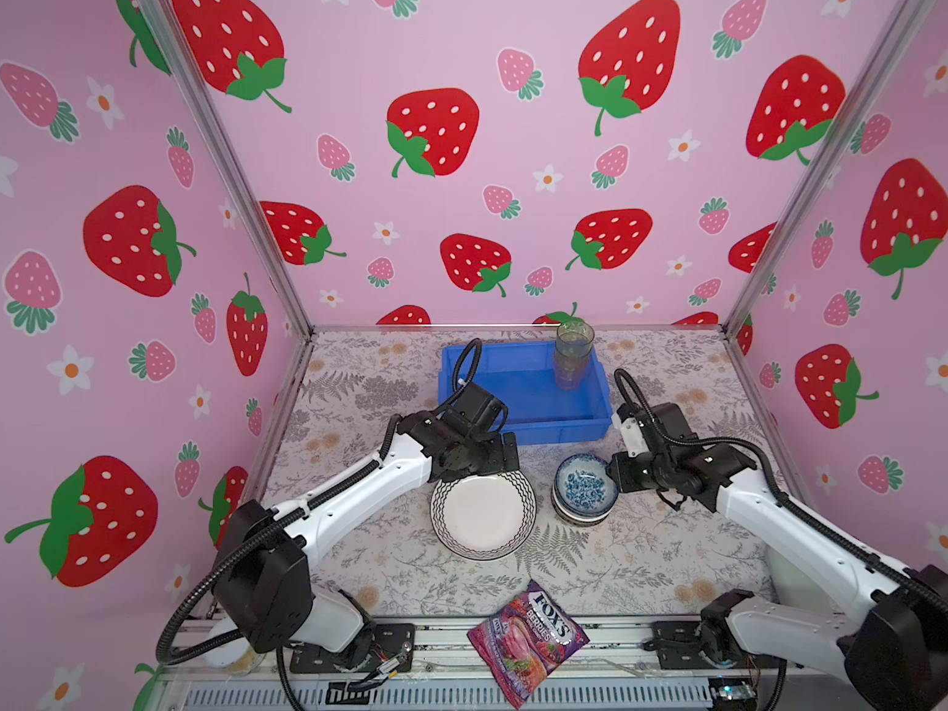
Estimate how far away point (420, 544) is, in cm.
87.5
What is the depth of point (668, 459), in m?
0.665
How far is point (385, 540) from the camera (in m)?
0.877
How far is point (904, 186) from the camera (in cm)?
74.3
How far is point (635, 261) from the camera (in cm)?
111.7
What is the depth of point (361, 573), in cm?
84.0
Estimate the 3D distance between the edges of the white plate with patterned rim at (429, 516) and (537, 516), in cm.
20.8
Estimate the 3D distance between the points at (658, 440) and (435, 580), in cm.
48.5
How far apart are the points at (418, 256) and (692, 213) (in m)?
0.651
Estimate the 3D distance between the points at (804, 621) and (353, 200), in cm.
106.2
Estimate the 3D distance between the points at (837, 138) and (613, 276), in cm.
50.2
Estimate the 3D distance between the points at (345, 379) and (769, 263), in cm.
108.2
